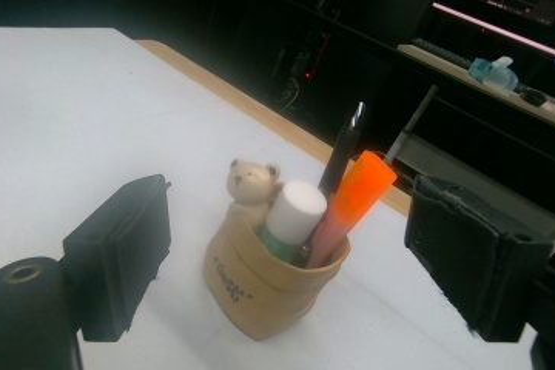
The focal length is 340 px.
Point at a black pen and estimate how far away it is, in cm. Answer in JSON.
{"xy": [349, 131], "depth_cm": 18.9}
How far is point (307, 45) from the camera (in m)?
1.85
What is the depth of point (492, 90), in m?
0.98
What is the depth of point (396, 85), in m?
1.52
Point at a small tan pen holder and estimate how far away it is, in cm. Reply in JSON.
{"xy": [265, 290], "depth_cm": 19.1}
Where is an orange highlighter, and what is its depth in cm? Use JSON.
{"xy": [369, 178], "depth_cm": 18.7}
